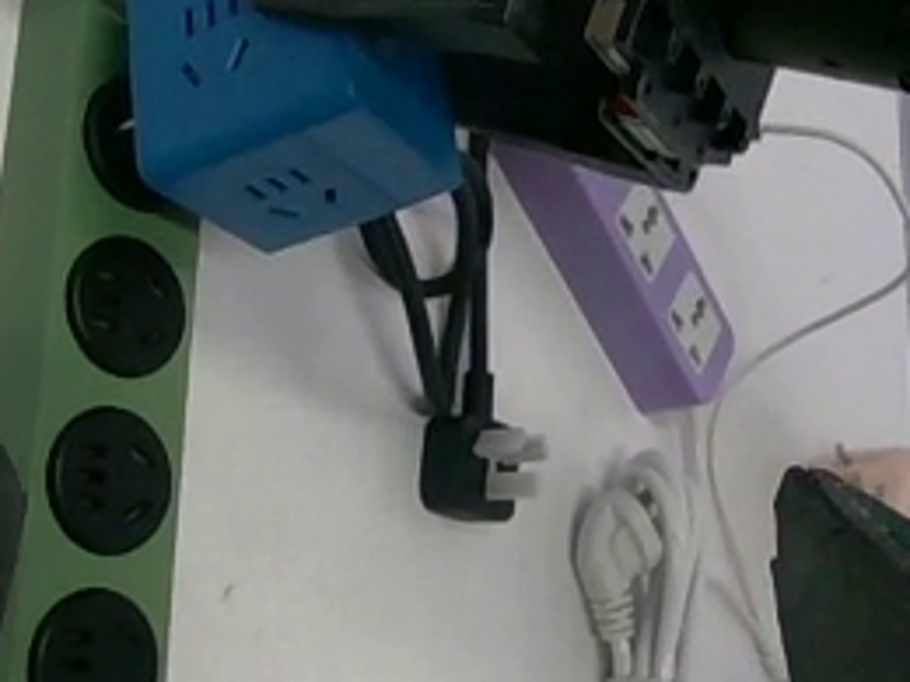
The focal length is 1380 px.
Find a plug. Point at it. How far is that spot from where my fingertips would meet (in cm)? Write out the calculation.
Where the fingertips would meet: at (391, 490), depth ≈ 14.9 cm
Plug: at (477, 459), depth ≈ 47.3 cm
Ahead = object depth − fingertip depth = 47.3 − 14.9 = 32.4 cm
Right of the fingertips ≈ 1.7 cm
Down from the fingertips ≈ 2.8 cm
Straight-line distance = √(ahead² + right² + down²) = √(32.4² + 1.7² + 2.8²) = 32.6 cm
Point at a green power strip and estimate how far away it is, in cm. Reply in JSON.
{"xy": [89, 299], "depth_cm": 34.5}
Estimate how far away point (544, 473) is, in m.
0.534
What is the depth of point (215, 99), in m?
0.331
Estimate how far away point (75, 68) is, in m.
0.357
